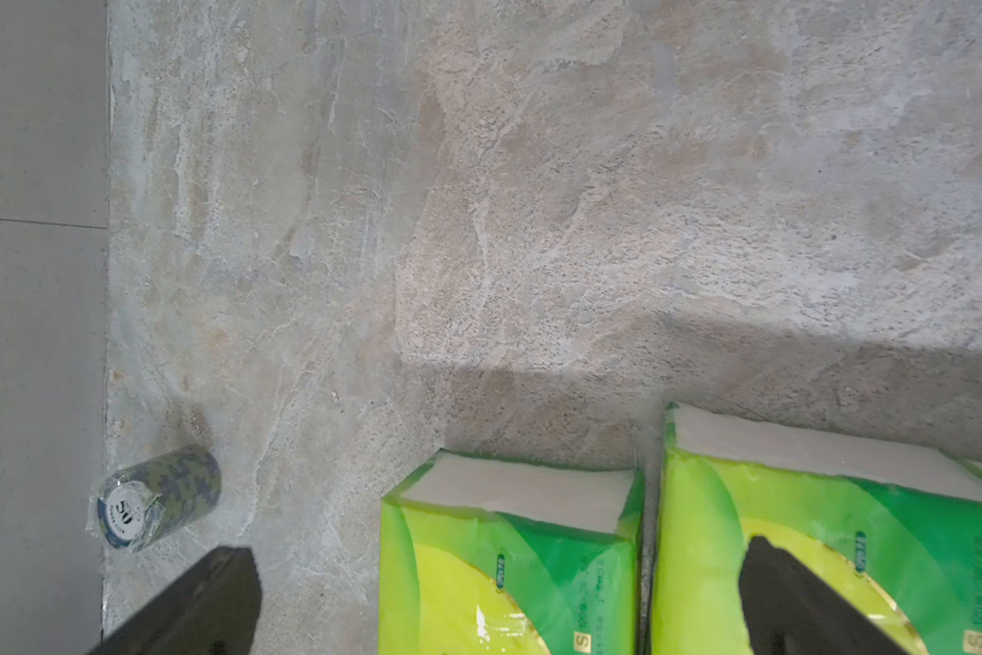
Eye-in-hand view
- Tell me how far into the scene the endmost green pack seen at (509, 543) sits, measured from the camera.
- Approximately 182 millimetres.
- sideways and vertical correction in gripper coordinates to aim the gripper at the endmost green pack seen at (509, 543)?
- Move 3 millimetres right and 73 millimetres down.
